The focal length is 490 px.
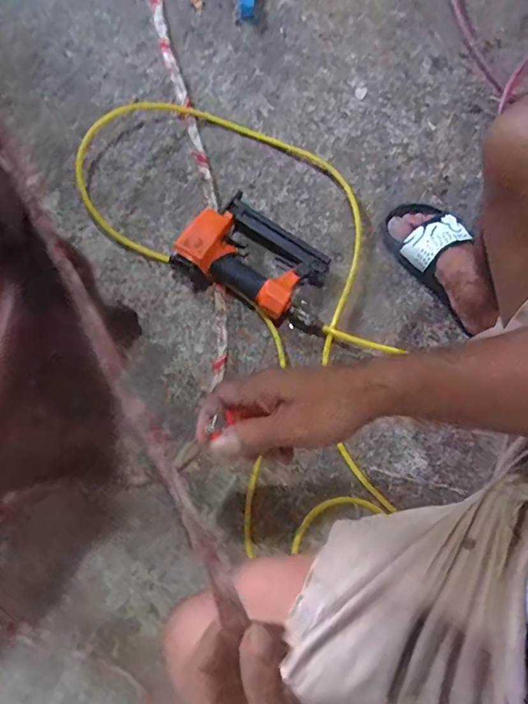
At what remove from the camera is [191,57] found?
2.872ft

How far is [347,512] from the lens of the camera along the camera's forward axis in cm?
73.3

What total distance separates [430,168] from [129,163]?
0.518 metres

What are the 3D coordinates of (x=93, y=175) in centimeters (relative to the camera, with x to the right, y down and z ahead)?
(-29.0, -30.1, 82.7)

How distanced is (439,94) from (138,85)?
1.761 feet

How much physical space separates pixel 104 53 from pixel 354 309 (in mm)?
652

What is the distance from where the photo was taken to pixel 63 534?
28.99 inches

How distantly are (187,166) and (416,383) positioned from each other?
0.645 m

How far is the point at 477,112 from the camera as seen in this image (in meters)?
0.851

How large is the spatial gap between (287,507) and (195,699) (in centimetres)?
43.9

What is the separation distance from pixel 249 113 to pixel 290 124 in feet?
0.241

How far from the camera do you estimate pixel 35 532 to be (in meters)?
0.736

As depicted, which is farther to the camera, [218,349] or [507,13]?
[507,13]

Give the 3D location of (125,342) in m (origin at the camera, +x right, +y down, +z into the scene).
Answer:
(-0.221, -0.016, 0.773)

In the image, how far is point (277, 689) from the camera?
311mm

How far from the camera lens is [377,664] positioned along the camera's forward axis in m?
0.402

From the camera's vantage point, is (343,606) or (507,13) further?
(507,13)

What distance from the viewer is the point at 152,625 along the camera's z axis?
719 millimetres

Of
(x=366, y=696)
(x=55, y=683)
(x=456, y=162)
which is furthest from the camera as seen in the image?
(x=456, y=162)

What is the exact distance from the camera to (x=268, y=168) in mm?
839

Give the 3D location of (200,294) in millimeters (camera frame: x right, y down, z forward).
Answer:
(-104, -94, 798)

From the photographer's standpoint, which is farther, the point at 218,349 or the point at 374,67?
the point at 374,67

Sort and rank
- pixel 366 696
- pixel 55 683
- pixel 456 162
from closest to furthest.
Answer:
pixel 366 696
pixel 55 683
pixel 456 162
